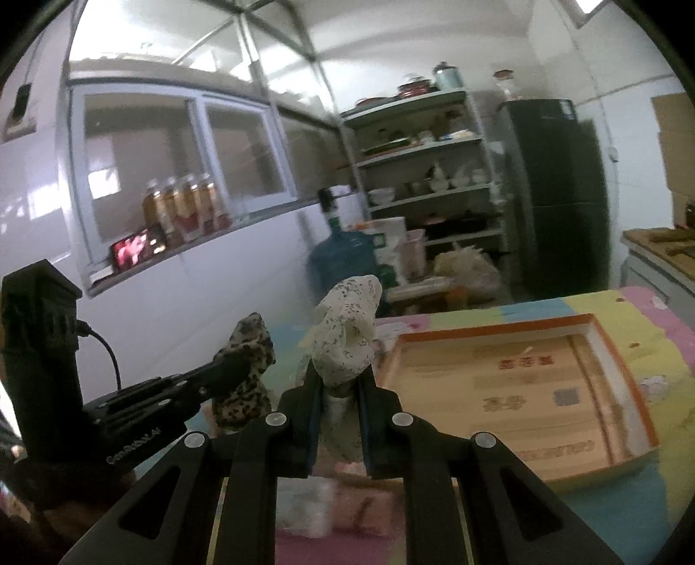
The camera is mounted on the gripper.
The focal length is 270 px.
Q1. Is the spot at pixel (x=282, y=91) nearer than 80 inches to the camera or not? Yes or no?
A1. Yes

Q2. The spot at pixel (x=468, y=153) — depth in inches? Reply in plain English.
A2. The estimated depth of the spot at pixel (x=468, y=153) from the camera is 66.6 inches.

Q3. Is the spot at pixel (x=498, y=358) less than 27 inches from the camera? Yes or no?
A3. Yes

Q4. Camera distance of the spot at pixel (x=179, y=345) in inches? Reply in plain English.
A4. In this image, the depth of the spot at pixel (x=179, y=345) is roughly 20.5 inches.

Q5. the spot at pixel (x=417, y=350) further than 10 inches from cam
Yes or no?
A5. Yes

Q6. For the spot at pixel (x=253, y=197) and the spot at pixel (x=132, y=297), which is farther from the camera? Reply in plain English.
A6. Of the pair the spot at pixel (x=253, y=197) and the spot at pixel (x=132, y=297), the one farther out is the spot at pixel (x=253, y=197).

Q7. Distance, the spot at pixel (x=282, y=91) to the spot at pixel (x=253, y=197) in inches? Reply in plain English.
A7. The distance separating the spot at pixel (x=282, y=91) and the spot at pixel (x=253, y=197) is roughly 37.8 inches.

